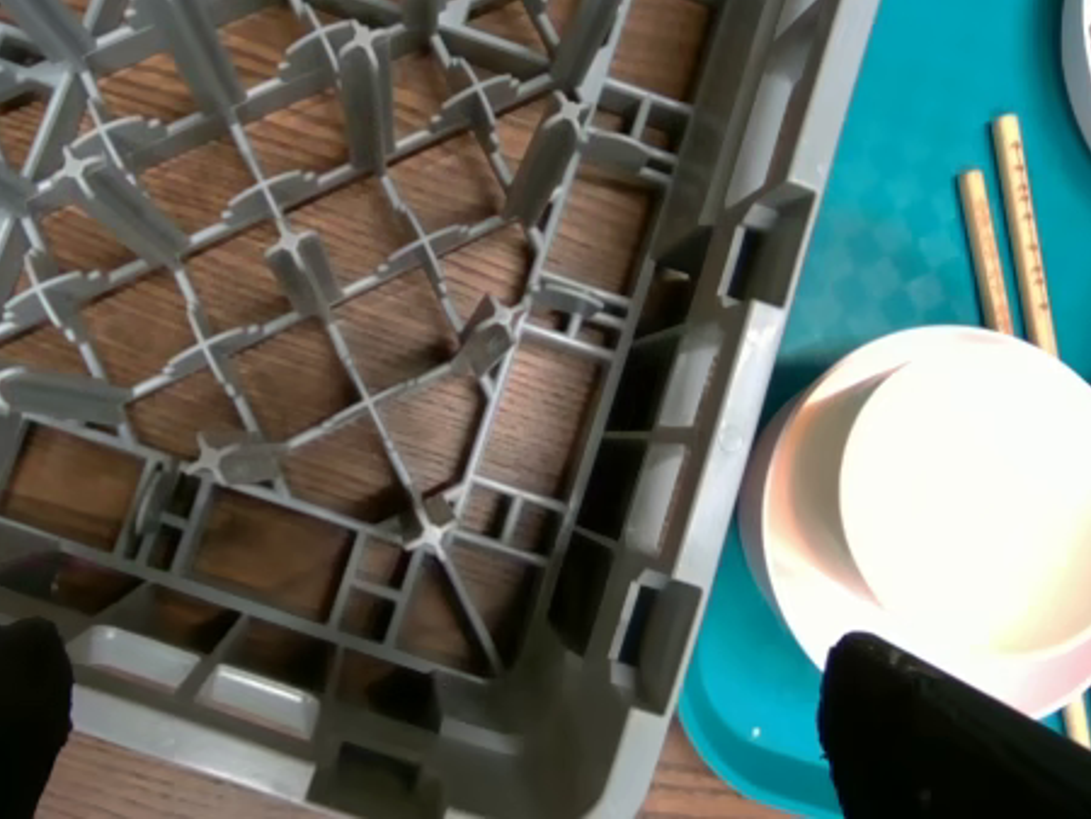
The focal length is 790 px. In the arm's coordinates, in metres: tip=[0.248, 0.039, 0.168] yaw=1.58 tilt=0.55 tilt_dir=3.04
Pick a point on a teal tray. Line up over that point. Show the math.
Teal tray: pixel (961, 66)
Spot straight below the gripper: (409, 535)
Offset right in the image ~ 0.204 m
Offset up in the image ~ 0.172 m
Image right, in the arm's axes = (cos(yaw), sin(yaw)) = (cos(1.58), sin(1.58)) = (-0.009, 1.000)
Image up, in the arm's axes = (-sin(yaw), cos(yaw)) = (-1.000, -0.009)
Move = offset right * image right + offset up * image up = 0.204 * (-0.009, 1.000) + 0.172 * (-1.000, -0.009) = (-0.174, 0.202) m
Goal = tip + move = (0.248, 0.039) + (-0.174, 0.202) = (0.074, 0.241) m
Distance to move = sqrt((-0.174)**2 + 0.202**2) = 0.267 m
Lined up before the move (within 0.02 m)? 0.267 >= 0.02, so no
